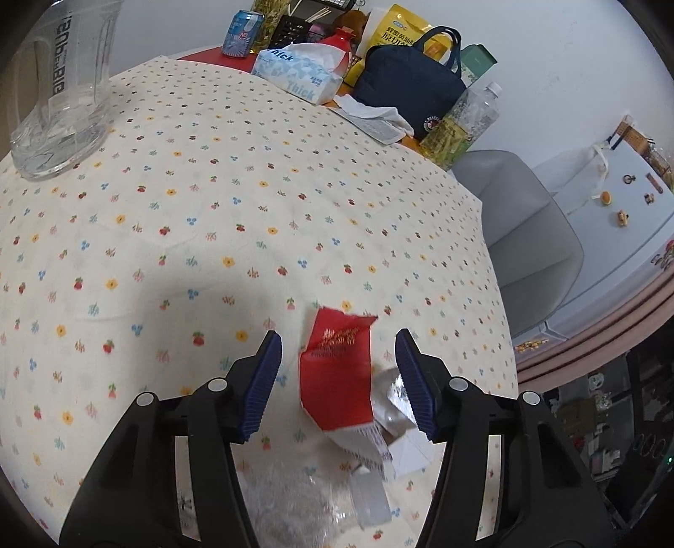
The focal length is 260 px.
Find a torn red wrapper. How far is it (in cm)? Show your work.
Position in the image: (335, 372)
Edges: (299, 368), (371, 370)
Size in the image = sqrt((371 - 299)**2 + (370 - 368)**2) = 72 px
Real size ~ 4.3 cm
Depth = focal length * real size / size in the image = 260 * 4.3 / 72 = 15.5 cm
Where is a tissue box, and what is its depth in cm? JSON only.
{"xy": [303, 69], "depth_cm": 31.6}
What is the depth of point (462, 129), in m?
0.415
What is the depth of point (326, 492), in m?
0.110
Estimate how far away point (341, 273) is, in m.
0.202
